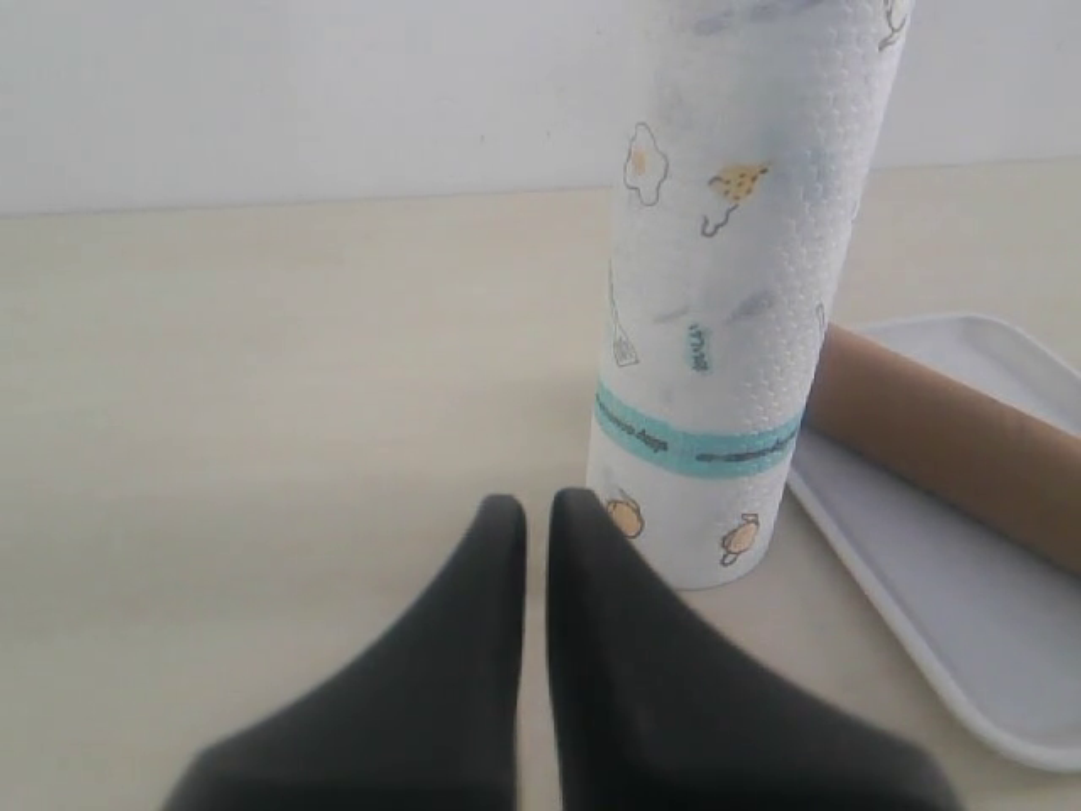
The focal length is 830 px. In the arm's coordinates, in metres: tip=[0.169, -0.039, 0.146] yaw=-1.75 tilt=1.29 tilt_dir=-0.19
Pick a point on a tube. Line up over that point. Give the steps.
Tube: pixel (948, 441)
Spot straight below the gripper: below the image
Gap right in the image ≈ 0.178 m
Gap up in the image ≈ 0.193 m
Image right, in the arm's axes = (cos(yaw), sin(yaw)) = (cos(-1.75), sin(-1.75)) = (-0.178, -0.984)
Image up, in the arm's axes = (-sin(yaw), cos(yaw)) = (0.984, -0.178)
Move = gap right × image right + gap up × image up = 0.178 × (-0.178, -0.984) + 0.193 × (0.984, -0.178) = (0.158, -0.210) m
Target = tip + move = (0.169, -0.039) + (0.158, -0.210) = (0.327, -0.249) m
Length of the move = √(0.158² + (-0.210)²) = 0.263 m
Already lined up (within 0.02 m)? 0.263 ≥ 0.02, so no
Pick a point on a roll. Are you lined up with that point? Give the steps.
Roll: pixel (733, 286)
Spot straight below the gripper: below the image
Gap right in the image ≈ 0.062 m
Gap up in the image ≈ 0.151 m
Image right, in the arm's axes = (cos(yaw), sin(yaw)) = (cos(-1.75), sin(-1.75)) = (-0.178, -0.984)
Image up, in the arm's axes = (-sin(yaw), cos(yaw)) = (0.984, -0.178)
Move = gap right × image right + gap up × image up = 0.062 × (-0.178, -0.984) + 0.151 × (0.984, -0.178) = (0.138, -0.088) m
Target = tip + move = (0.169, -0.039) + (0.138, -0.088) = (0.307, -0.127) m
Length of the move = √(0.138² + (-0.088)²) = 0.164 m
Lined up (within 0.02 m)? 0.164 ≥ 0.02, so no
